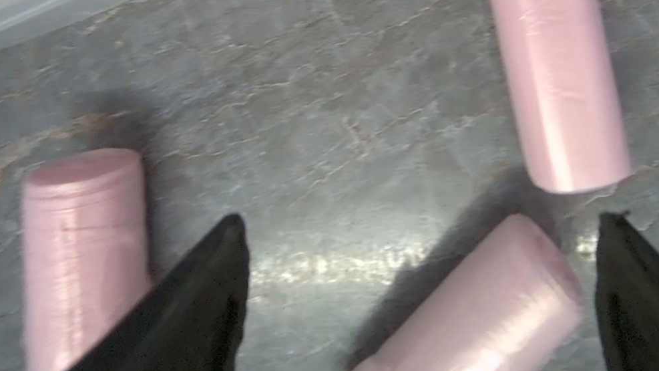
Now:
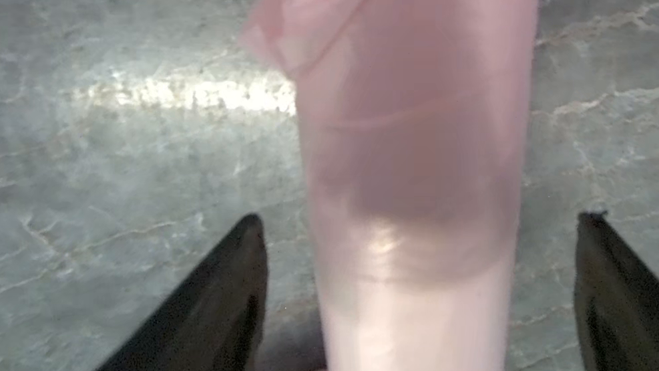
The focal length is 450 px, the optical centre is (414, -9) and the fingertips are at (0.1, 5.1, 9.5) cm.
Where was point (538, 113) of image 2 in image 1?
out of view
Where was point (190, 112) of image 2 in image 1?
[428, 34]
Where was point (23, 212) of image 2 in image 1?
[344, 113]
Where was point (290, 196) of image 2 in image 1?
[481, 80]
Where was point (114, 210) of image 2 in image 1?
[390, 104]
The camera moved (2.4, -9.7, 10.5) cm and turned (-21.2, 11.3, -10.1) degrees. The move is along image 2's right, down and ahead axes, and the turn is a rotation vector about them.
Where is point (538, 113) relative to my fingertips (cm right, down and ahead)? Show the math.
Same point in image 1: out of view, so can't triangulate
Estimated depth ≈ 12.1 cm
Right of the camera ≈ 3.3 cm
Down from the camera ≈ 3.1 cm
Offset = (right, down, depth) - fingertips = (3.3, 3.1, 12.1) - (0.1, 5.1, 9.5) = (3.2, -2.0, 2.6) cm
If I closed now, would that point be between the fingertips? no
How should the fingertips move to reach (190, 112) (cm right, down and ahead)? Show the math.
Same point in image 1: (428, 34)
Lens distortion: small
Without the rotation = (428, 34) rotated by (21.2, -11.3, 10.1) degrees = (344, -142)
Shift in y = -142 - 112 = -254 px
Pixels from centre = -142 - (-9) = -133 px
Depth = (focal length × move down - pixels from centre × move ahead) / shift = (450 × (-9.7) - (-133) × 10.5) / (-254) = (-4365 - (-1396.5)) / (-254) = -2968.5 / (-254) = 11.7 cm
Right of the camera = (x - centre x) × depth / focal length = (190 - 414) × 11.7 / 450 = -5.8 cm
Down from the camera = (y - centre y) × depth / focal length = (112 - (-9)) × 11.7 / 450 = 3.1 cm
Offset = (right, down, depth) - fingertips = (-5.8, 3.1, 11.7) - (0.1, 5.1, 9.5) = (-5.9, -2.0, 2.2) cm
If I closed now, would that point be between the fingertips? no
